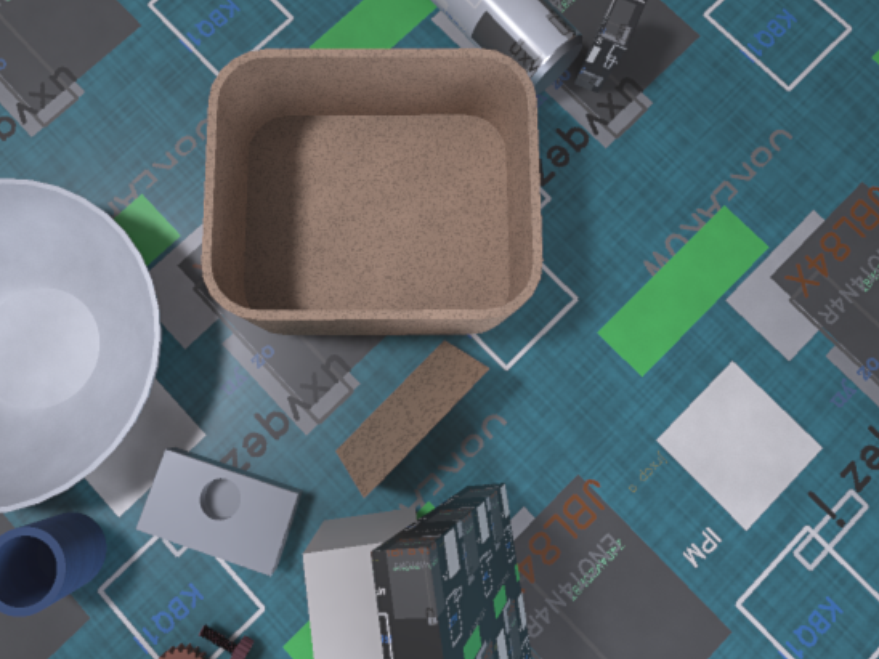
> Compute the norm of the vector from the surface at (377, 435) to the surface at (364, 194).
16.1 centimetres
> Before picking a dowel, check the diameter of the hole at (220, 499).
2.5 centimetres
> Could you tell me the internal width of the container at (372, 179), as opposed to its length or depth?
14.8 centimetres
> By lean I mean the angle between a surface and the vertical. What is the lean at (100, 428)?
47 degrees
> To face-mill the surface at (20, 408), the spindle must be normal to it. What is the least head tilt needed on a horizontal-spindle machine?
85 degrees
